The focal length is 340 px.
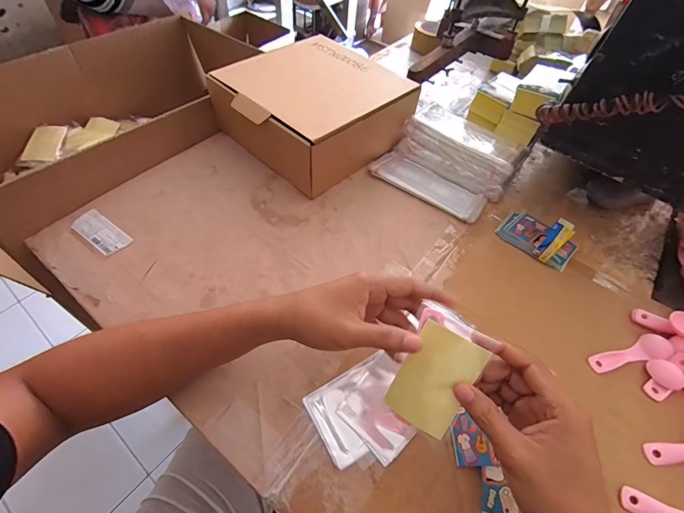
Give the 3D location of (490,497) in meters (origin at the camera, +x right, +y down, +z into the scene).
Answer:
(0.142, 0.230, 0.322)

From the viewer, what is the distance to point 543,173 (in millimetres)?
628

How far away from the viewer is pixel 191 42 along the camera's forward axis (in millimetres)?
870

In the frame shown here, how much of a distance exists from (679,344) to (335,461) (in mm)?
434

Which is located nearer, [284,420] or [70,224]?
[284,420]

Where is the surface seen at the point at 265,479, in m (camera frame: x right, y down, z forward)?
(-0.074, 0.213, 0.322)

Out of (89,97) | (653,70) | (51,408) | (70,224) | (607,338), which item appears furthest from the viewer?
(89,97)

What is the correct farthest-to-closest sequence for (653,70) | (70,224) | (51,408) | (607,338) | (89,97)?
1. (89,97)
2. (70,224)
3. (607,338)
4. (653,70)
5. (51,408)

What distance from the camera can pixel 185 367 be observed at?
32.9 centimetres

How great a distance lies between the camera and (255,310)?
314 millimetres

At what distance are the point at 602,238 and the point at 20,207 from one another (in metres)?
0.860

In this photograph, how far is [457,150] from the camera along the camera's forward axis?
55.3 centimetres

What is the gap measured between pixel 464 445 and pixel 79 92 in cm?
111.2

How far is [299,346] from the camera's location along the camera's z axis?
39.3cm

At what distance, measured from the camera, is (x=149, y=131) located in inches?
20.88

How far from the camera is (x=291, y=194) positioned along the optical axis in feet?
1.769

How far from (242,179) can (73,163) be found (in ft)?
0.753

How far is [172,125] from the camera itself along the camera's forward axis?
1.816 feet

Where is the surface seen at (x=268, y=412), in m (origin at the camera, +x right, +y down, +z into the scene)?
(-0.078, 0.165, 0.355)

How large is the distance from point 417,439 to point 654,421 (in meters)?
0.267

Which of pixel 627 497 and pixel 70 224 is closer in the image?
pixel 627 497

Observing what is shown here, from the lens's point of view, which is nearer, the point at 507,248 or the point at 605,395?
the point at 605,395

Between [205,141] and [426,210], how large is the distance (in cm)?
41.3
